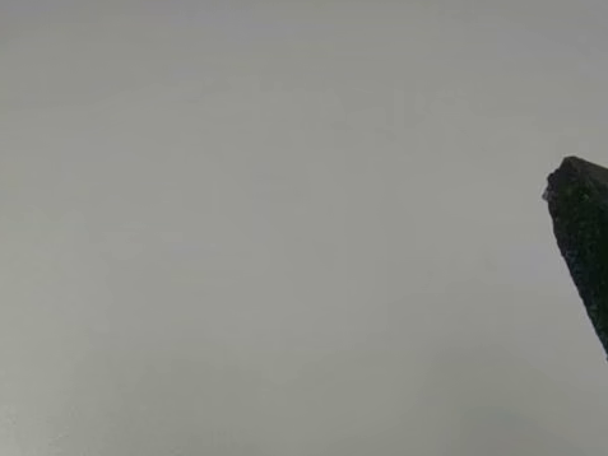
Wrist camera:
lens-to-surface at (204, 91) distance = 37.9 centimetres
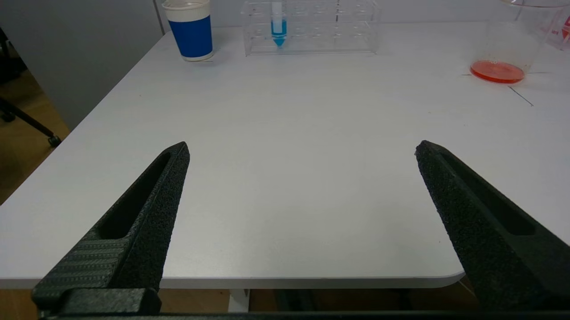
lens-to-blue tube near (278, 28) distance = 52.2 centimetres
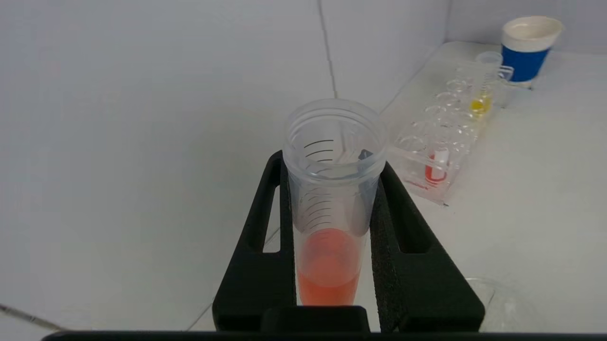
lens-to-surface at (474, 145) distance = 48.8 centimetres
